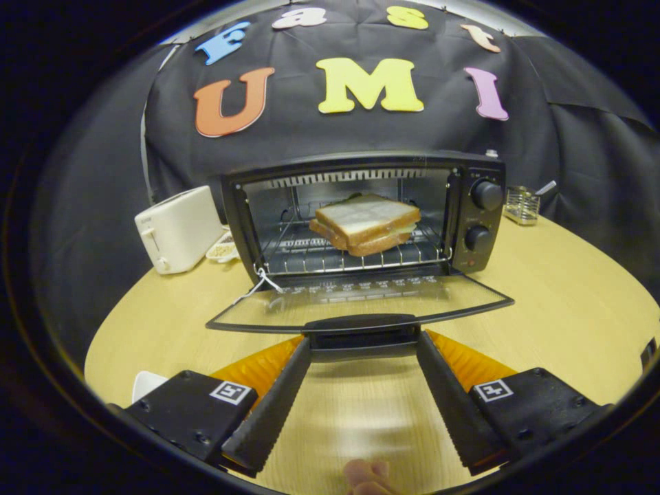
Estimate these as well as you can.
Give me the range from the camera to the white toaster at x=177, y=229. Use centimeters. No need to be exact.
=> 39 cm.
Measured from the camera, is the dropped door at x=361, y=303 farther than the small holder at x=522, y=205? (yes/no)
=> No.
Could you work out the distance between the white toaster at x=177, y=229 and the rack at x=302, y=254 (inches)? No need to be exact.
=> 12 in.
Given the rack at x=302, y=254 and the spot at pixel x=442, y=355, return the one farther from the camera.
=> The rack at x=302, y=254.
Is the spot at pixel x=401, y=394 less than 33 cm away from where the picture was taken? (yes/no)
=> Yes.
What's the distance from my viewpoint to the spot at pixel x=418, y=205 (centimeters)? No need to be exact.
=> 36 cm.
